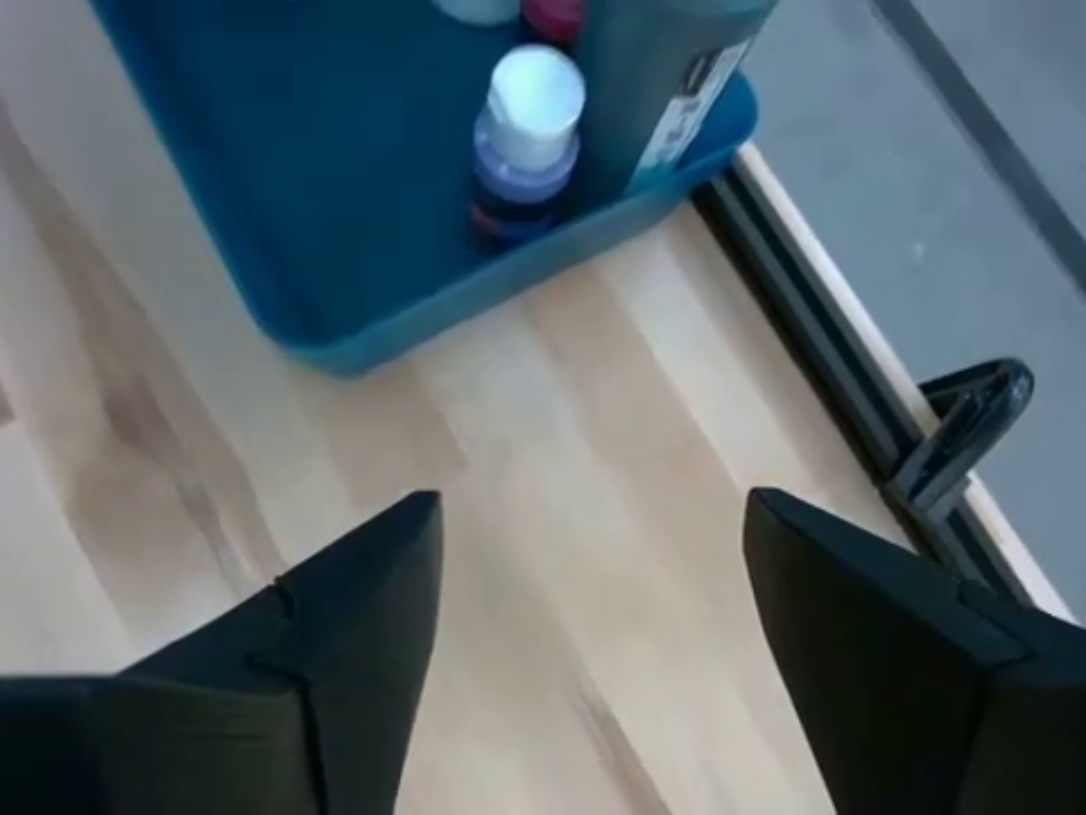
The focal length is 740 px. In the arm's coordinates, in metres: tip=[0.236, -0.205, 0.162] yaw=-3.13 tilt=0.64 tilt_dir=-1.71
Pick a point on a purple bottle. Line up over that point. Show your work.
Purple bottle: at (526, 139)
Going straight down, the gripper lands at: (516, 573)
Error right in the picture ≈ -0.008 m
Error up in the picture ≈ 0.116 m
Picture right, in the arm's axes = (cos(yaw), sin(yaw)) = (cos(-3.13), sin(-3.13)) = (-1.000, -0.012)
Picture up, in the arm's axes = (-sin(yaw), cos(yaw)) = (0.012, -1.000)
Move = error right × picture right + error up × picture up = -0.008 × (-1.000, -0.012) + 0.116 × (0.012, -1.000) = (0.009, -0.116) m
Goal = tip + move = (0.236, -0.205) + (0.009, -0.116) = (0.245, -0.321) m
Length of the move = √(0.009² + (-0.116)²) = 0.116 m
Lined up before moving (within 0.02 m)? 0.116 ≥ 0.02, so no
